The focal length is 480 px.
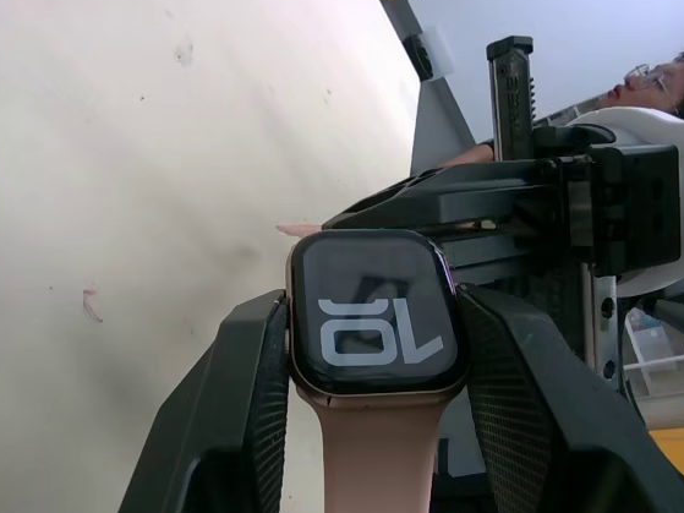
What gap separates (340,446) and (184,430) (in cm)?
3.7

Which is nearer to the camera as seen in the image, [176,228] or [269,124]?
[176,228]

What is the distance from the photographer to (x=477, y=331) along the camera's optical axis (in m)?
0.09

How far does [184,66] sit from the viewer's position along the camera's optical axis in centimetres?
20.1

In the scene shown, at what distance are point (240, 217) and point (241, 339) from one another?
0.13 m

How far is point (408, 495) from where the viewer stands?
9.2 centimetres

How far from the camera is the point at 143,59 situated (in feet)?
0.60

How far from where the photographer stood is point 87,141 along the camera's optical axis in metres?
0.15

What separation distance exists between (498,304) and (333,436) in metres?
0.04

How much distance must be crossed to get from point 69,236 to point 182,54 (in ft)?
0.34

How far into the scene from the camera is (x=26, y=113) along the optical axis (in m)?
0.14

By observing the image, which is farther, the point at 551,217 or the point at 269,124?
the point at 269,124

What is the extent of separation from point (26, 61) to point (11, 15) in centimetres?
1.5

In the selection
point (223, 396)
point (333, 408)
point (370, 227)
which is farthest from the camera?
point (370, 227)

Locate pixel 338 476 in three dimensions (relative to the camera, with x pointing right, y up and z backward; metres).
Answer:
(-0.001, -0.042, -0.091)

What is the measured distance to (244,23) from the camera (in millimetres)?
253

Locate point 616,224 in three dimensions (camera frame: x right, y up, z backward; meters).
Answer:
(0.074, 0.009, -0.130)

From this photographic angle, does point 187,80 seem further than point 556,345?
Yes

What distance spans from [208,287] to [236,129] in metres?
0.08

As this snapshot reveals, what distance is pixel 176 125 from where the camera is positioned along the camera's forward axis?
187mm

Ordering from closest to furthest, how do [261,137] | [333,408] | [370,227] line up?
[333,408] < [370,227] < [261,137]

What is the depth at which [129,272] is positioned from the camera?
0.491ft

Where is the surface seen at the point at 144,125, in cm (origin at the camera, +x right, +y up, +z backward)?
(-7.3, 4.8, -17.3)
